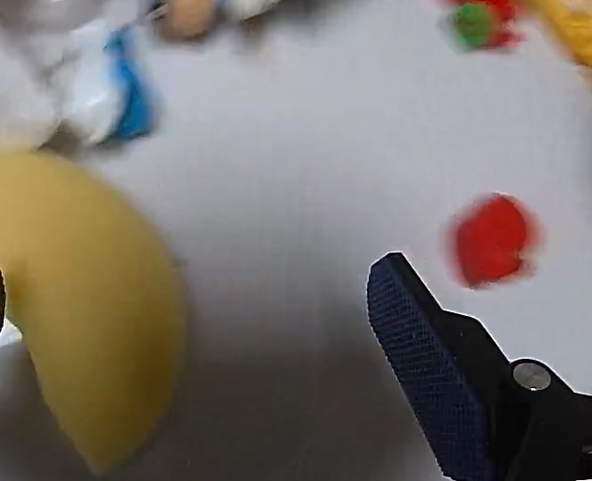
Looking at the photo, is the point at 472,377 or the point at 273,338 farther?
the point at 273,338

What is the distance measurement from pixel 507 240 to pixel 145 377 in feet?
0.403

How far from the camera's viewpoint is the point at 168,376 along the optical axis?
0.493 feet

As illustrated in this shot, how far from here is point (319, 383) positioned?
17.2 cm

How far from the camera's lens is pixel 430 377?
94 millimetres

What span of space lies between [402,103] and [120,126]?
113mm

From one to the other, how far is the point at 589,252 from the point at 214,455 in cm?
18.2

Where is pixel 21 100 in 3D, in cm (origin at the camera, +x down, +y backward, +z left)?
(-3.7, -13.6, 7.6)

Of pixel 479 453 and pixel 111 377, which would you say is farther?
pixel 111 377

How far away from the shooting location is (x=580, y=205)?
0.236 m

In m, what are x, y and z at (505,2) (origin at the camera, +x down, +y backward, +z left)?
(-0.098, -0.215, -0.096)

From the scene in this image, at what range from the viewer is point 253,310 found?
0.562ft

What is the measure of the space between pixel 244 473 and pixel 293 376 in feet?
0.111

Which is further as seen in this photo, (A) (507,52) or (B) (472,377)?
(A) (507,52)

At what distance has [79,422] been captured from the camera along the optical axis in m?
0.134

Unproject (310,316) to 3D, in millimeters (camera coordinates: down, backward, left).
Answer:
(24, -177, -5)

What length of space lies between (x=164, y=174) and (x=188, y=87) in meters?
0.034

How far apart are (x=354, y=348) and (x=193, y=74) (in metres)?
0.109

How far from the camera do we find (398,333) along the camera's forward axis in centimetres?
10.9

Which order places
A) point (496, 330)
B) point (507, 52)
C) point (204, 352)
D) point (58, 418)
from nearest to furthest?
point (58, 418) → point (204, 352) → point (496, 330) → point (507, 52)

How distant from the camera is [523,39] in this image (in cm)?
25.6

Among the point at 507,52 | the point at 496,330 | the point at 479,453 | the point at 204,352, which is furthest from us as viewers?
the point at 507,52

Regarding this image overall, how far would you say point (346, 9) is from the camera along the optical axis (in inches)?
8.62
